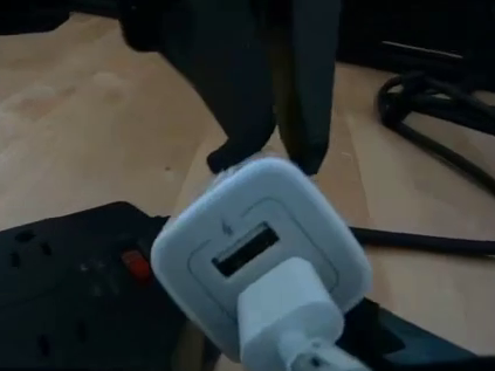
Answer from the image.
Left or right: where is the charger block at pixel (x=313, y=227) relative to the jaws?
right
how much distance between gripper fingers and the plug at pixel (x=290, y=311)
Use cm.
3.9 cm
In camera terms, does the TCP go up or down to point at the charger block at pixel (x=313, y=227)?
up
